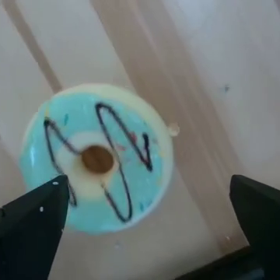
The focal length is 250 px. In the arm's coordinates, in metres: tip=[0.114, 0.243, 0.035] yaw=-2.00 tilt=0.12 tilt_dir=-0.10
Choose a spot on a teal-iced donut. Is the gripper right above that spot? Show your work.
Teal-iced donut: pixel (98, 159)
Going straight down, the gripper lands at: (148, 170)
Error right in the picture ≈ -0.025 m
Error up in the picture ≈ 0.004 m
Picture right, in the arm's axes = (cos(yaw), sin(yaw)) = (cos(-2.00), sin(-2.00)) = (-0.416, -0.909)
Picture up, in the arm's axes = (-sin(yaw), cos(yaw)) = (0.909, -0.416)
Move = error right * picture right + error up * picture up = -0.025 * (-0.416, -0.909) + 0.004 * (0.909, -0.416) = (0.014, 0.021) m
Goal = tip + move = (0.114, 0.243) + (0.014, 0.021) = (0.128, 0.264) m
Length of the move = sqrt(0.014^2 + 0.021^2) = 0.025 m
Lined up (within 0.02 m)? 0.025 >= 0.02, so no
